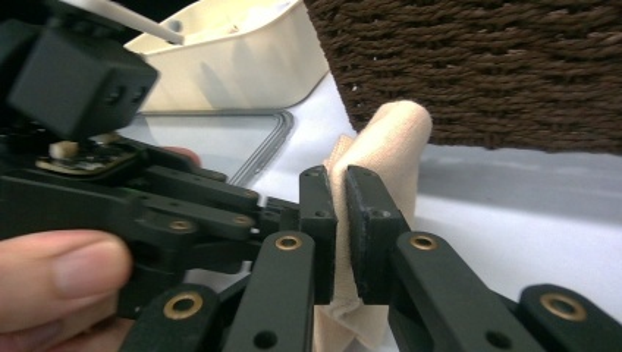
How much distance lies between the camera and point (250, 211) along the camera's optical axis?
0.467 feet

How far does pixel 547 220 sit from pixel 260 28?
217 millimetres

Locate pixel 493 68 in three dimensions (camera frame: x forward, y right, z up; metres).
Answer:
(0.147, 0.085, 0.050)

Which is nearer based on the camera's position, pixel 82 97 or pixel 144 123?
pixel 82 97

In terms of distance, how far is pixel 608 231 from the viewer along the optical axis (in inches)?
4.88

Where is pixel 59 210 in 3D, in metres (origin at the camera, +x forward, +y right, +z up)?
(0.087, -0.069, -0.010)

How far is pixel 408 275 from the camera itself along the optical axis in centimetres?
6.3

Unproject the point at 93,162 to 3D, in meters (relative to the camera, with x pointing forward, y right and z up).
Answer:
(0.115, -0.079, 0.005)

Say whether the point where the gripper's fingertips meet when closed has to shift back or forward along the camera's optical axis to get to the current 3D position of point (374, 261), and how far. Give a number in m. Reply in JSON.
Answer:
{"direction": "back", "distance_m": 0.038}

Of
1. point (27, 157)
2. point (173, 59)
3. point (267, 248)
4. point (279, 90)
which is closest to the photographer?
point (267, 248)

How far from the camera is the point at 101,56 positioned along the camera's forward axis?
10.7 cm

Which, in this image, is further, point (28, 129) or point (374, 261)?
point (28, 129)

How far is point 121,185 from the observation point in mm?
121

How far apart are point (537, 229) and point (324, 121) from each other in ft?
0.535

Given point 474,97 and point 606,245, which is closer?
point 606,245

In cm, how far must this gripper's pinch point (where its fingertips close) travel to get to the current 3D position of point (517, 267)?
8.1

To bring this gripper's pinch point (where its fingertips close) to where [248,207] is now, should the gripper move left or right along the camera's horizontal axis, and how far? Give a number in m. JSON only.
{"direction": "left", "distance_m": 0.036}

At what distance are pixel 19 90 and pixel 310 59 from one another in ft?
0.731

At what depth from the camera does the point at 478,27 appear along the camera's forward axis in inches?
5.37

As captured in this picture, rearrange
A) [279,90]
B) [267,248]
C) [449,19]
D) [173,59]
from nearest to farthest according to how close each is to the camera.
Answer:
[267,248] < [449,19] < [279,90] < [173,59]

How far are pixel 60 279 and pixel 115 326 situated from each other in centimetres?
7.2

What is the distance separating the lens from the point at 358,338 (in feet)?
0.316

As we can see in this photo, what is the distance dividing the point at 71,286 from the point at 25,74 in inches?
2.56

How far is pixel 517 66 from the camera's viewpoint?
5.57 inches

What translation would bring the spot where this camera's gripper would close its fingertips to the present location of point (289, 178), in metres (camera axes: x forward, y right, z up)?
(0.106, -0.023, 0.005)

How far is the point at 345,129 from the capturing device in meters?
0.237

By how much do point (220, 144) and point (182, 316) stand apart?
248mm
